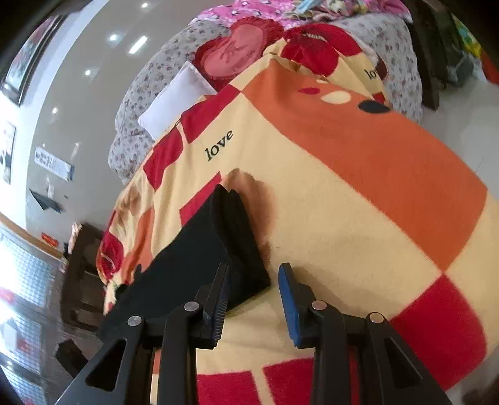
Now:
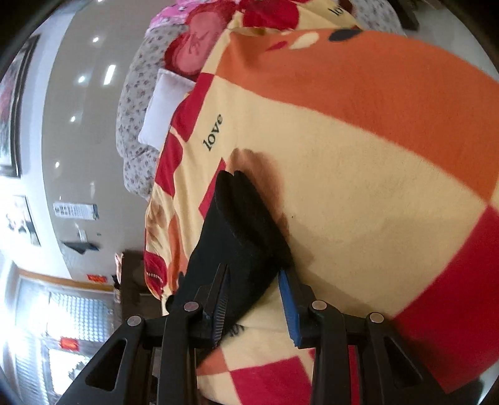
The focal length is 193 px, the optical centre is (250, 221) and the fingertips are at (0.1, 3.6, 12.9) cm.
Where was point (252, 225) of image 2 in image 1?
[237, 244]
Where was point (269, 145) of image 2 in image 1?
[271, 178]
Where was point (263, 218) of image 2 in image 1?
[250, 241]
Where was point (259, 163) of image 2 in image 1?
[256, 190]
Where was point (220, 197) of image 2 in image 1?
[214, 208]
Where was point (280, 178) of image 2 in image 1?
[274, 210]
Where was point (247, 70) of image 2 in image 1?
[274, 102]
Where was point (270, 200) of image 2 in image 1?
[258, 226]
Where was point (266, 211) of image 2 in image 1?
[251, 235]
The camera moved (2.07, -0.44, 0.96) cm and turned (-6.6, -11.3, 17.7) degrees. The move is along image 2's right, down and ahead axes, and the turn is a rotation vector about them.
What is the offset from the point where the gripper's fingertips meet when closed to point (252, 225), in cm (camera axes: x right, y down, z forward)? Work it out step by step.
Match in image 1: (237, 244)
Lens distortion: small
With the camera's turn undone = (237, 244) rotated by (6.6, 11.3, -17.7) degrees = (279, 219)
Disparity in x = 279 - 252 = 27 px
Pixels from centre = 279 - 250 = 29 px
Depth = (focal length · move right - pixels from centre · move ahead) / disparity = (193 · 2.07 - 29 · 0.96) / 27 = (399.51 - 27.84) / 27 = 371.67 / 27 = 13.8 cm
Right of the camera = (x - centre x) · depth / focal length = (252 - 250) · 13.8 / 193 = 0.1 cm
Down from the camera = (y - centre y) · depth / focal length = (225 - 221) · 13.8 / 193 = 0.3 cm
From the fingertips = (right, down, depth) - fingertips = (0.1, 0.3, 13.8) - (0.1, 3.6, 12.9) = (0.0, -3.3, 0.9) cm
Would closing now pinch that exact spot? no
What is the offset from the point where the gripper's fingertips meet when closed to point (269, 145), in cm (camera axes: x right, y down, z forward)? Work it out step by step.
Match in image 1: (271, 178)
Lens distortion: small
With the camera's turn undone = (271, 178) rotated by (6.6, 11.3, -17.7) degrees = (293, 141)
Disparity in x = 293 - 269 = 24 px
Pixels from centre = 293 - 250 = 43 px
Depth = (focal length · move right - pixels from centre · move ahead) / disparity = (193 · 2.07 - 43 · 0.96) / 24 = (399.51 - 41.28) / 24 = 358.23 / 24 = 14.9 cm
Right of the camera ≈ 1.5 cm
Down from the camera ≈ -6.2 cm
From the fingertips = (right, down, depth) - fingertips = (1.5, -6.2, 14.9) - (0.1, 3.6, 12.9) = (1.4, -9.8, 2.0) cm
Would closing now pinch that exact spot? no
